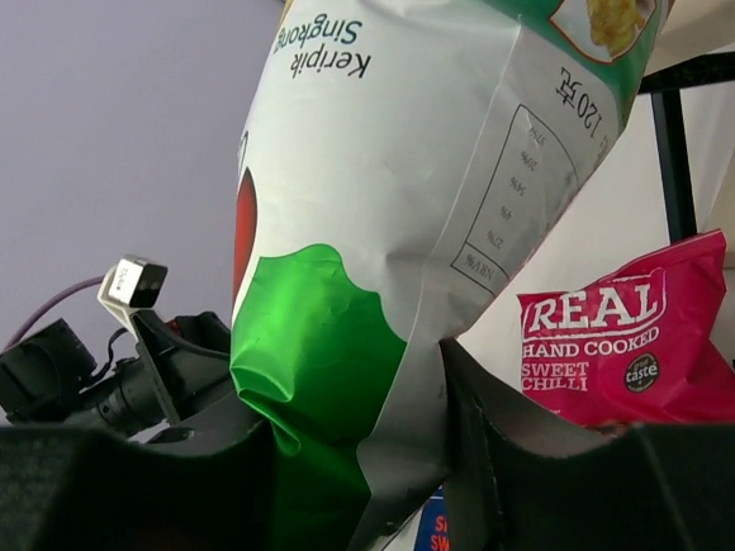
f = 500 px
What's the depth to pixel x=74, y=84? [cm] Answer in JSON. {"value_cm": 70.9}
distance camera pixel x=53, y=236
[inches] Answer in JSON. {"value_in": 27.4}
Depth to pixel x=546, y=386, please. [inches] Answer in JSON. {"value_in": 16.5}
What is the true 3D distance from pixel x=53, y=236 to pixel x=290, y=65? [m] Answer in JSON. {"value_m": 0.725}
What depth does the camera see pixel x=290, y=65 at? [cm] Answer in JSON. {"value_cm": 10.4}
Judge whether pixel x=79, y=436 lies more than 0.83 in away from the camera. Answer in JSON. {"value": true}
